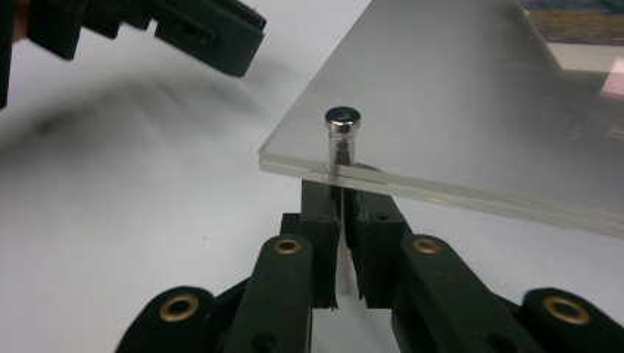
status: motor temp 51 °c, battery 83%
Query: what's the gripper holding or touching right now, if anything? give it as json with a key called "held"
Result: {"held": "shiny metal pin"}
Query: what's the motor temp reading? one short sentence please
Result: the motor temp is 51 °c.
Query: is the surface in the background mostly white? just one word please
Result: yes
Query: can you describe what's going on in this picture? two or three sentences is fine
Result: a black gripper is reaching in from the bottom of the view, with its fingers closed around a shiny metal pin that has a rounded head. a clear, flat sheet sits right by the pin over a white surface. part of another black mechanical thing shows at the top left.
Query: How far do you reckon the point at [190, 297] is from the metal pin seen at [342, 133]?
Result: 0.047 m
